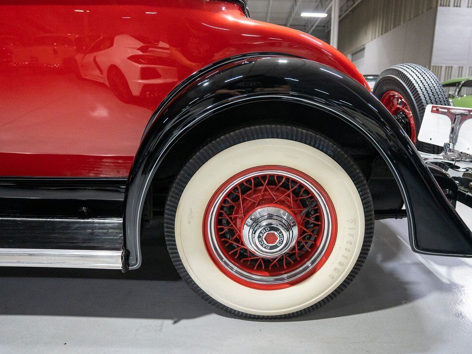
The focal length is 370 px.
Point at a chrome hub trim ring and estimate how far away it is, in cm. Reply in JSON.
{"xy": [270, 278], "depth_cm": 132.9}
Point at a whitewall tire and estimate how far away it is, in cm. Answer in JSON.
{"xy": [269, 222], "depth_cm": 127.8}
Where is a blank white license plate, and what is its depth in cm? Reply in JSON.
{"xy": [465, 132], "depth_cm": 144.4}
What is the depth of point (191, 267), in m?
1.304
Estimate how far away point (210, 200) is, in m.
1.277
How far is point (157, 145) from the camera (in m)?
1.194
